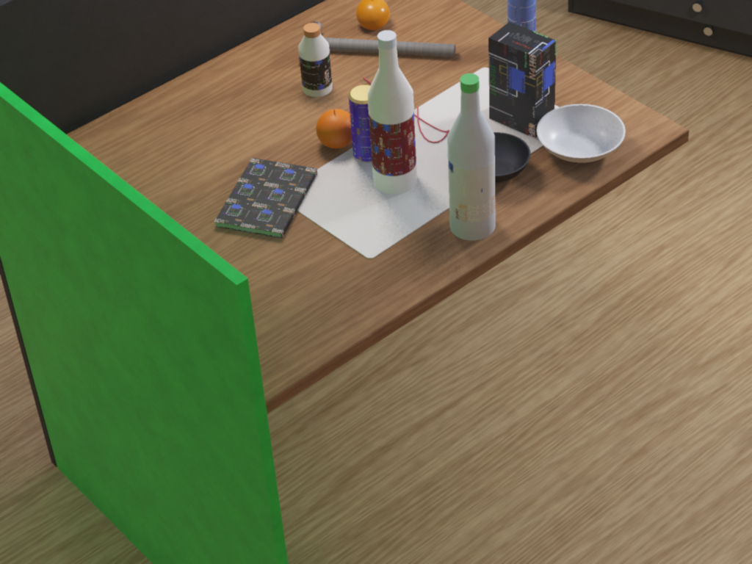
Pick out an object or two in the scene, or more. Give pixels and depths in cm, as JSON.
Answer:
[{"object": "box", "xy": [521, 78], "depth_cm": 295.5}]

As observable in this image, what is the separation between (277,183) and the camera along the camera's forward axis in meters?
2.95

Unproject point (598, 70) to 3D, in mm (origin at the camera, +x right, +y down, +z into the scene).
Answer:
(588, -559, 4500)

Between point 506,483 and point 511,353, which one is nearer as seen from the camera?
point 506,483

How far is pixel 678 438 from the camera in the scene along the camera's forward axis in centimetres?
353.1

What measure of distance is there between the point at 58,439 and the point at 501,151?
1.13m

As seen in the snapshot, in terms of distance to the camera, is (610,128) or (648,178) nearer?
(610,128)

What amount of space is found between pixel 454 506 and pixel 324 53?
3.157 ft

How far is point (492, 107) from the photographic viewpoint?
3047 millimetres

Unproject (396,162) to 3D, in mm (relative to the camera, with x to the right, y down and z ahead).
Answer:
(34, -202, 2881)

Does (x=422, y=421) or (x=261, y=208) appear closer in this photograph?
(x=261, y=208)

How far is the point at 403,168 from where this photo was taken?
2894 mm

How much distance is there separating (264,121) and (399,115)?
1.230 feet

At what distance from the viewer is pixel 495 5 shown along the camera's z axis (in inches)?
187.03

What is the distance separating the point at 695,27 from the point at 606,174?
1.71 metres

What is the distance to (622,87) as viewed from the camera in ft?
14.56

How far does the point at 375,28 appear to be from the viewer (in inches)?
129.16

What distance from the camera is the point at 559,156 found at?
115.45 inches
